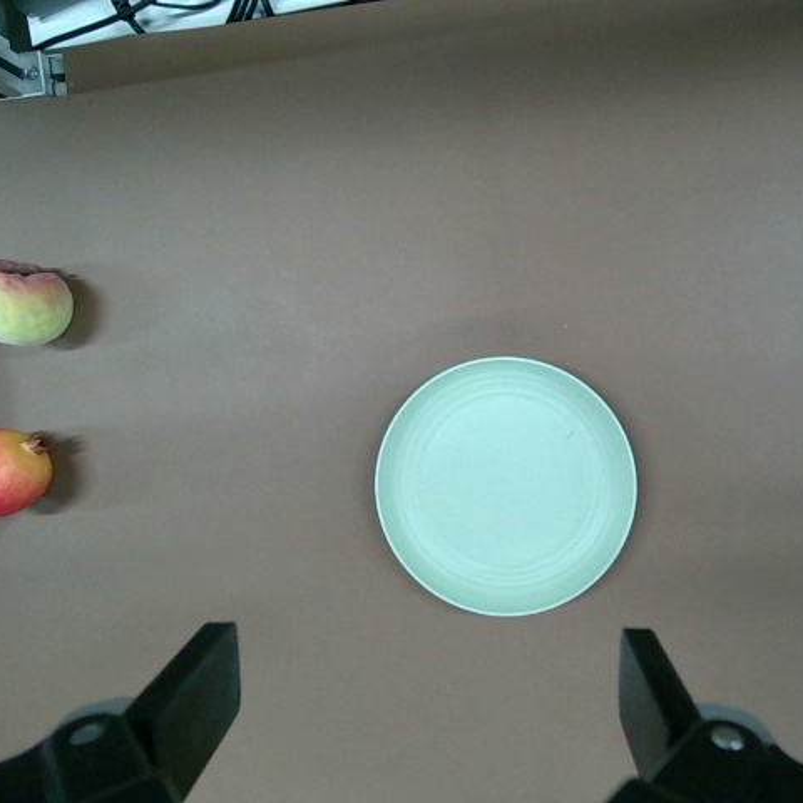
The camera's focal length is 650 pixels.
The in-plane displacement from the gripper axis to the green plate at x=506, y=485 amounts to 4 cm right and 6 cm down.
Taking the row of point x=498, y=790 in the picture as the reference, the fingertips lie above it.
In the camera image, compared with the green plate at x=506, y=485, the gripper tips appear lower.
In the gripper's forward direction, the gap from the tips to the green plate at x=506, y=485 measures 41 cm.
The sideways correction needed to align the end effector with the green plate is 4 cm right.
